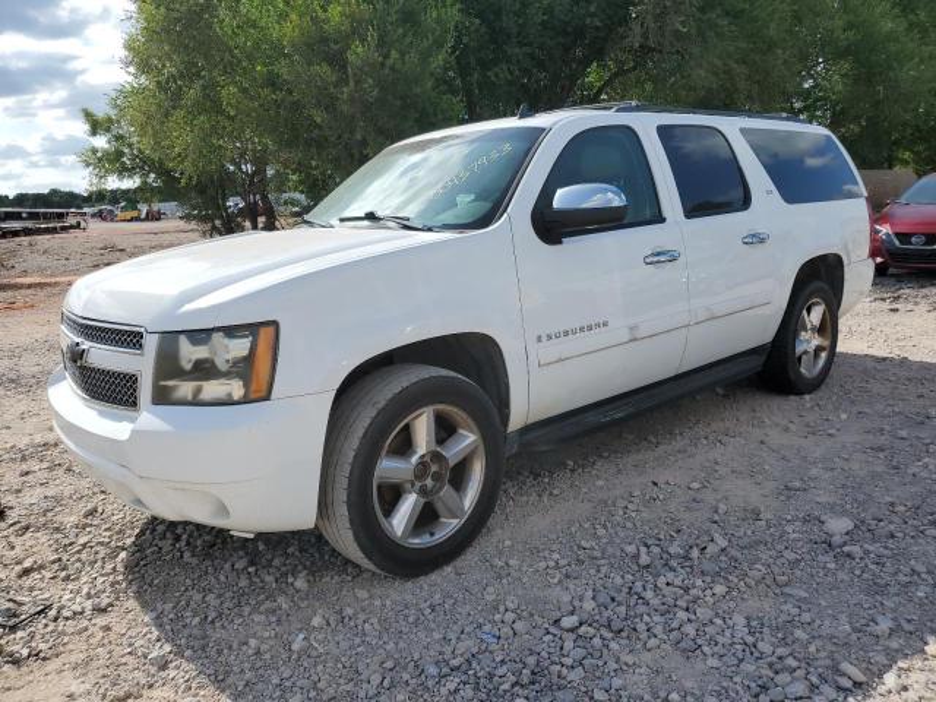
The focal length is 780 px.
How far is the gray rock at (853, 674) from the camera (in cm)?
247.9
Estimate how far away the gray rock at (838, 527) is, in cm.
346.9
